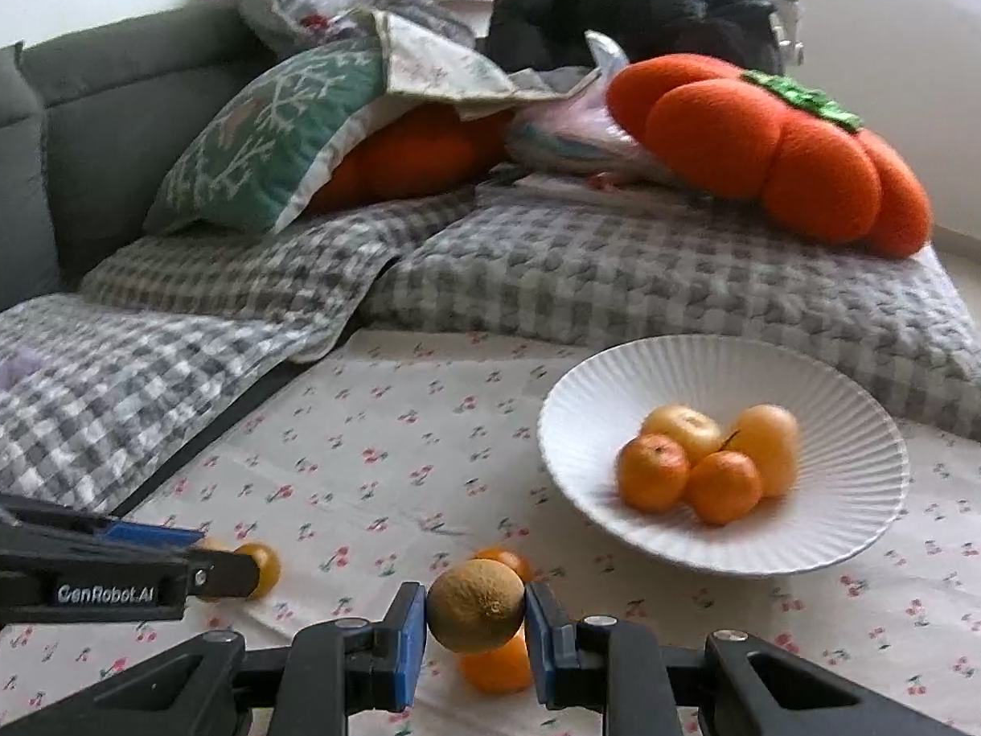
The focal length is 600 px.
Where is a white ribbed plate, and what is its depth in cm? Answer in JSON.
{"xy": [847, 497], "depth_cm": 27.3}
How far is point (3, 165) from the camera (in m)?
0.563
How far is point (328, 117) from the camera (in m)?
0.546
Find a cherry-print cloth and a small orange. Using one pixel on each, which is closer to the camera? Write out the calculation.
Cherry-print cloth: at (396, 461), depth ≈ 38.6 cm
Small orange: at (650, 461), depth ≈ 28.0 cm
Comparison: 28.0 < 38.6
Answer: small orange
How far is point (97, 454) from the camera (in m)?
0.361
